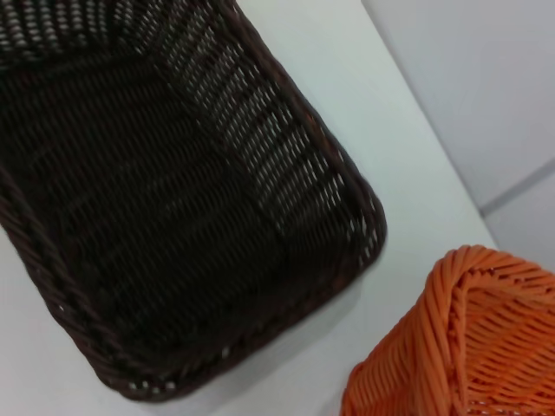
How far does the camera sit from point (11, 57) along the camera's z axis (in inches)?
15.08

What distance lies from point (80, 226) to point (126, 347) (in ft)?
0.433

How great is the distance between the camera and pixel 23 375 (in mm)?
309

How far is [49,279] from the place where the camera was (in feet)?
0.816

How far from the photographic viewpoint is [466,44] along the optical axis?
0.525 meters

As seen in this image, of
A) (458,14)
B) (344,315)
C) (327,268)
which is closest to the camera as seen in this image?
(327,268)

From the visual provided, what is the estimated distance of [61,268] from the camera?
0.251 metres

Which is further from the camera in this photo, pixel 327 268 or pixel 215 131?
pixel 215 131

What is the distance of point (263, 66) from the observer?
37.6cm

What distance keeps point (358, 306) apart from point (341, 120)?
7.28 inches

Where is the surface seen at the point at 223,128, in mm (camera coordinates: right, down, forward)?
(-48, -64, 415)

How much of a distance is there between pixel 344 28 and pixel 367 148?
15.5cm

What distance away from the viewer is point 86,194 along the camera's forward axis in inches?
14.24

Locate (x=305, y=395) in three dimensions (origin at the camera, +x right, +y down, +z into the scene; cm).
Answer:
(1.6, 13.0, 36.8)

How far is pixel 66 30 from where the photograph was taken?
0.398 m

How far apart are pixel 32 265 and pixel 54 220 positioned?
102 mm

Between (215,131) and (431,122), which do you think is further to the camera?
(431,122)

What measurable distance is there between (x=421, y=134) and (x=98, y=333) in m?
0.399

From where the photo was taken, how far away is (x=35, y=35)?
1.259ft

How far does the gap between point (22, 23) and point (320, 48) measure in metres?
0.280

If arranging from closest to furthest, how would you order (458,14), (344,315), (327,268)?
(327,268)
(344,315)
(458,14)

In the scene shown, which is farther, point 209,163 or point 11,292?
point 209,163

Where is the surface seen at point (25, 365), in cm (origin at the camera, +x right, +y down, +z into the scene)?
(-15.1, 9.2, 31.2)
